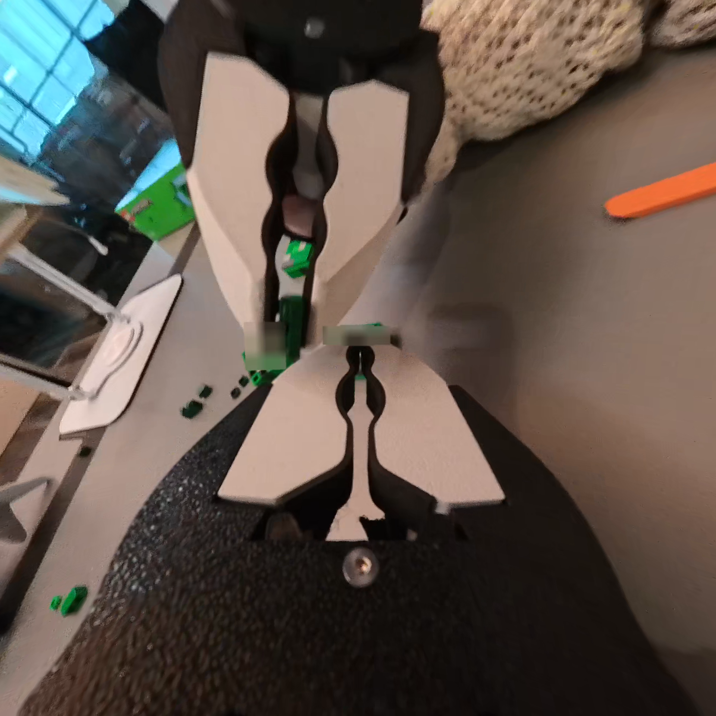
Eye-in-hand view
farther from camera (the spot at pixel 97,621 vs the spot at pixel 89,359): the spot at pixel 89,359
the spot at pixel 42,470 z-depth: 37.8 cm
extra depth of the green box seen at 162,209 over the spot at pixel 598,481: 41.2 cm
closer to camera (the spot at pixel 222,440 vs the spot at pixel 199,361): the spot at pixel 222,440
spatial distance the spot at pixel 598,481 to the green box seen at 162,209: 67.7 cm
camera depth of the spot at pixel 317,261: 8.6 cm
